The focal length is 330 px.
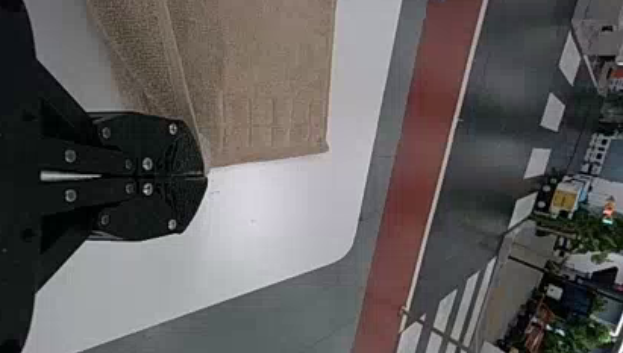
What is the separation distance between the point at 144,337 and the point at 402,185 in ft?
6.044

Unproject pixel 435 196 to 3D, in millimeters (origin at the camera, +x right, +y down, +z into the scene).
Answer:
(1122, 177, 2956)

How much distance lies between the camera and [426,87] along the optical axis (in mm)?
2297

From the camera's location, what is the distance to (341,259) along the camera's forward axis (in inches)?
83.26

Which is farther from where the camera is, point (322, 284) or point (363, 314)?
point (363, 314)

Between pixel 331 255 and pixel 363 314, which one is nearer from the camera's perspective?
pixel 331 255

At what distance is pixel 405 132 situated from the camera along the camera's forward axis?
224.7cm

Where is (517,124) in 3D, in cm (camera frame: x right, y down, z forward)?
(280.3, -70.3, 440.5)

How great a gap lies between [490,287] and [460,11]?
5.359 m

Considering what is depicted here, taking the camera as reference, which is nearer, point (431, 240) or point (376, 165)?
point (376, 165)

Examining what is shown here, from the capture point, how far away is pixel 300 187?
43.1cm

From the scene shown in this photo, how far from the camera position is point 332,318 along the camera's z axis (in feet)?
7.327

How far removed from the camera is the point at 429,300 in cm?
365.8

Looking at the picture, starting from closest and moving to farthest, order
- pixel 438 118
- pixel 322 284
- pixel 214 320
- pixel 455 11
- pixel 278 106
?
1. pixel 278 106
2. pixel 214 320
3. pixel 322 284
4. pixel 455 11
5. pixel 438 118

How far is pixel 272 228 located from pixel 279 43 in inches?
8.52

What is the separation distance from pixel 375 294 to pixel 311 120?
2.461m

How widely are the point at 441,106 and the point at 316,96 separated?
7.959ft

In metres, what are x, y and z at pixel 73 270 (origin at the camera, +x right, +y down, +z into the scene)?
(-0.193, 0.076, 0.267)

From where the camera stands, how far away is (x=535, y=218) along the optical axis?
7.385 metres

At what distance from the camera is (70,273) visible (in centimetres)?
26.5

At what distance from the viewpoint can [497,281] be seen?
6.274m

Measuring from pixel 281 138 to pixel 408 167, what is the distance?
217.9cm

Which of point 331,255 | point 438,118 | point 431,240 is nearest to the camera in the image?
point 331,255
